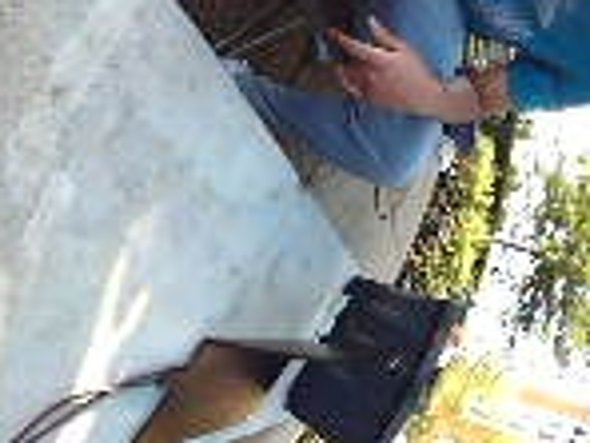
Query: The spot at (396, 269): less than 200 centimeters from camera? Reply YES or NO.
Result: NO
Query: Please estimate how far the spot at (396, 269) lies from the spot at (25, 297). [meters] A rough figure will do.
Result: Roughly 3.46 meters
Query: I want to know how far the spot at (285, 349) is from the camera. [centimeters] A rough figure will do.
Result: Roughly 39 centimeters
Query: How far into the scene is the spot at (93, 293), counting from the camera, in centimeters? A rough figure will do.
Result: Roughly 24 centimeters
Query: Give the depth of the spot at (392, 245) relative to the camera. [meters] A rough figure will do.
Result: Roughly 2.88 meters
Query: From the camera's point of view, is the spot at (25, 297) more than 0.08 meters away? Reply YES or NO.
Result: YES
